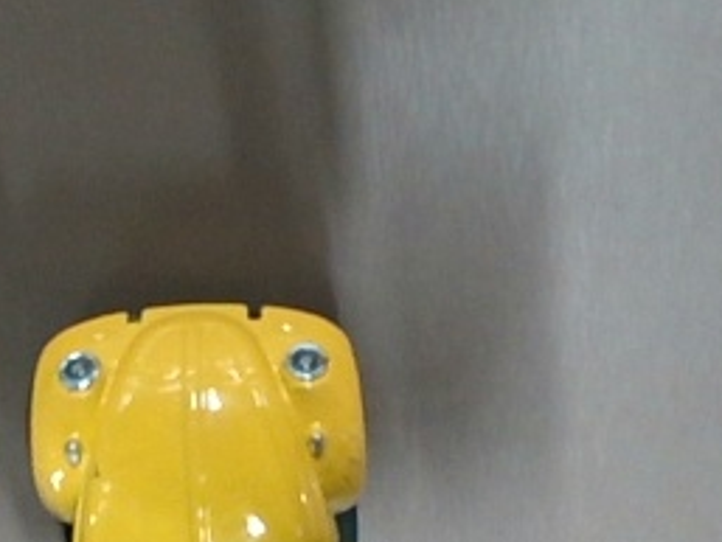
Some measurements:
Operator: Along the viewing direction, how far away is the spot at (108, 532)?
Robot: around 138 millimeters
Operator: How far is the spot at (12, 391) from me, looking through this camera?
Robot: around 166 millimeters
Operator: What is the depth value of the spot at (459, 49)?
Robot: around 148 millimeters
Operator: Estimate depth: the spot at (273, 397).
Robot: around 144 millimeters
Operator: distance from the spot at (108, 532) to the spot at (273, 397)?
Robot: around 27 millimeters
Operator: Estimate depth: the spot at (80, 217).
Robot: around 156 millimeters
